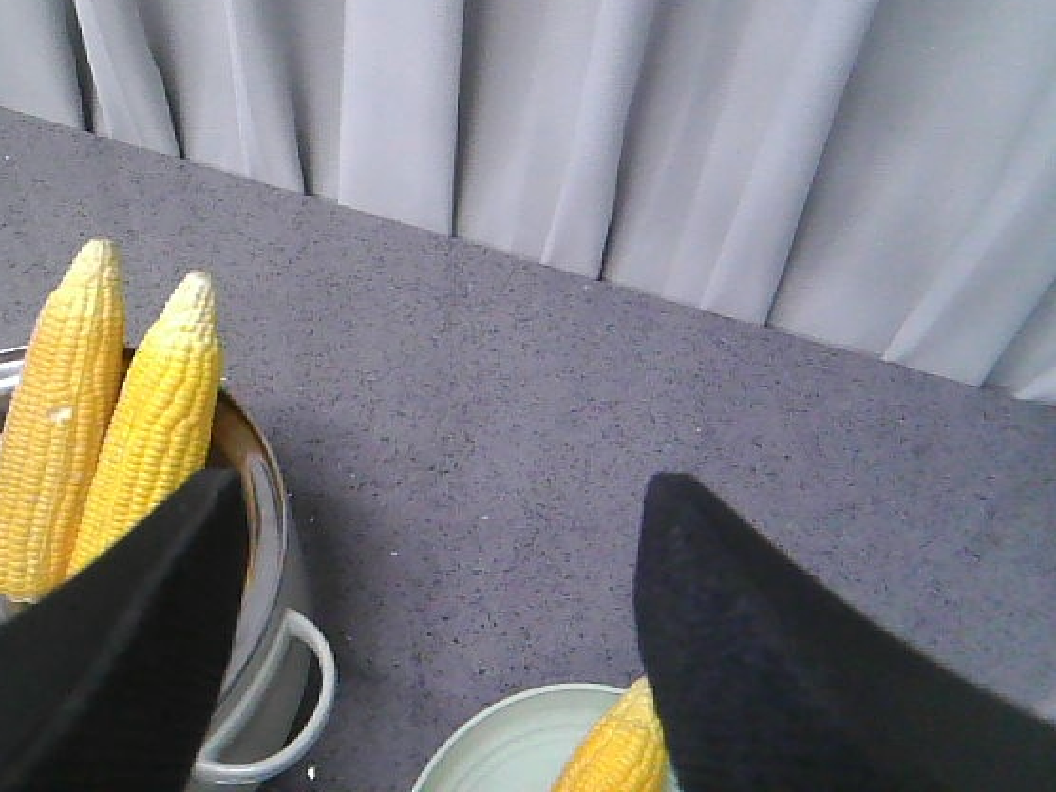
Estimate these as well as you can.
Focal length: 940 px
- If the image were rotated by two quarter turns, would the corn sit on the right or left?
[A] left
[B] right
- B
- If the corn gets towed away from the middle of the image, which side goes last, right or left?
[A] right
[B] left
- A
